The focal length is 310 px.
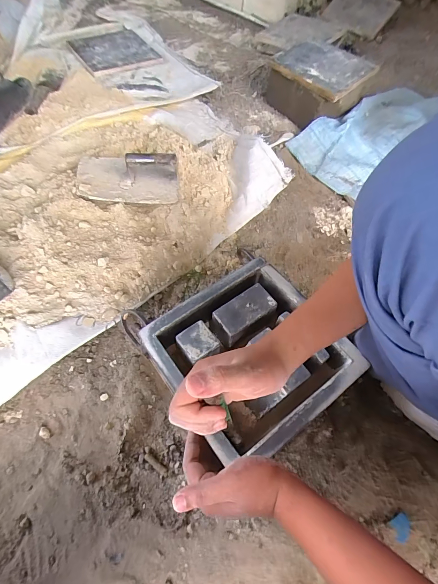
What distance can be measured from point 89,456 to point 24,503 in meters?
0.099

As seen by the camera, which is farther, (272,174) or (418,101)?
(418,101)

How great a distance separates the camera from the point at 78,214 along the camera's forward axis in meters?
0.646

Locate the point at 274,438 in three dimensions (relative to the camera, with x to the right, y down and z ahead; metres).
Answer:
(0.070, 0.183, 0.385)

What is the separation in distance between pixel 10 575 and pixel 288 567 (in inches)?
14.47

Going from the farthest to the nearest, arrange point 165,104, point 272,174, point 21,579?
1. point 165,104
2. point 272,174
3. point 21,579

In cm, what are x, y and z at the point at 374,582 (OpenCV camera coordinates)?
(12.1, 22.6, 23.9)

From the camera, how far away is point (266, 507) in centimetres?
31.7

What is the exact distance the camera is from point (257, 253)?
26.86 inches

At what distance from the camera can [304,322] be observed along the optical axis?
33.0 centimetres

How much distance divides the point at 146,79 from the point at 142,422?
0.974 m

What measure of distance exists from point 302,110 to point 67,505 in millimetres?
1048

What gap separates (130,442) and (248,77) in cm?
113.6

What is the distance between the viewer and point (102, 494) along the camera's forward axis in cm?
44.8

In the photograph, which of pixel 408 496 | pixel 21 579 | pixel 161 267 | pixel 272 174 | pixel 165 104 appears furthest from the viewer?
pixel 165 104

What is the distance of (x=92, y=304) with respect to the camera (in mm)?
575

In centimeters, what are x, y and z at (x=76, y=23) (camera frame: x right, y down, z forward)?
(-47.9, -90.4, 103.2)

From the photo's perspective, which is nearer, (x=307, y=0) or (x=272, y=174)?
(x=272, y=174)

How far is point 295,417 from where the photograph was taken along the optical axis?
1.300ft

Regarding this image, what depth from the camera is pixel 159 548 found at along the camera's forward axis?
16.78 inches

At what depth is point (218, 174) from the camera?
76.6cm

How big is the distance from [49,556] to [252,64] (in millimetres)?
1417

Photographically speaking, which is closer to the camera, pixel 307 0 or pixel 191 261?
pixel 191 261
